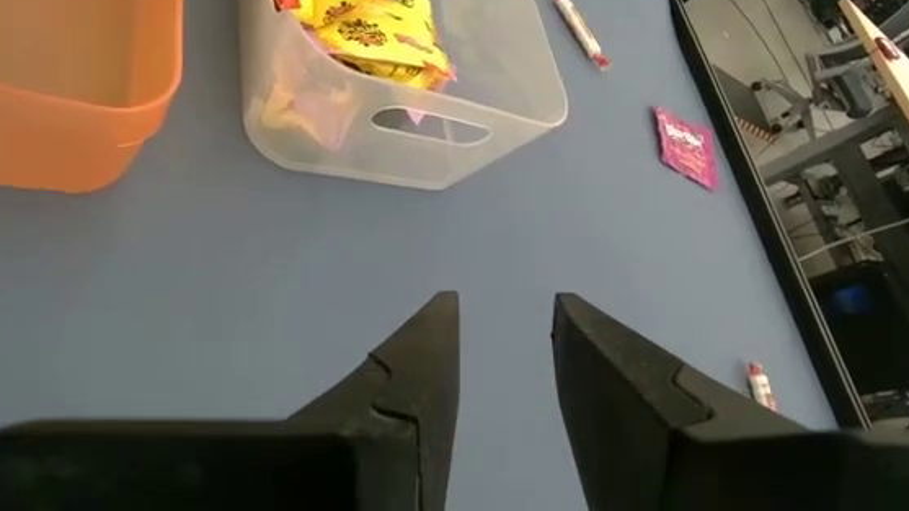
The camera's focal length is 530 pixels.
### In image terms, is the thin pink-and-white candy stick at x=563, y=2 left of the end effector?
No.

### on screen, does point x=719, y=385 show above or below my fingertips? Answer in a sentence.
Point x=719, y=385 appears below the fingertips in the camera image.

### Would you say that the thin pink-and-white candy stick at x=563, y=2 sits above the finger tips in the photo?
Yes.

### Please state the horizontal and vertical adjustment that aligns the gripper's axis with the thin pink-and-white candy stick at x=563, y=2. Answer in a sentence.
In gripper coordinates, pointing the fingers straight at the thin pink-and-white candy stick at x=563, y=2 calls for a shift of 3.3 in right and 2.8 in up.

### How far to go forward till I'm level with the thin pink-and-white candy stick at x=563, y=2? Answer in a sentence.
The fingertips would come level with the thin pink-and-white candy stick at x=563, y=2 after a forward move of 16.6 in.

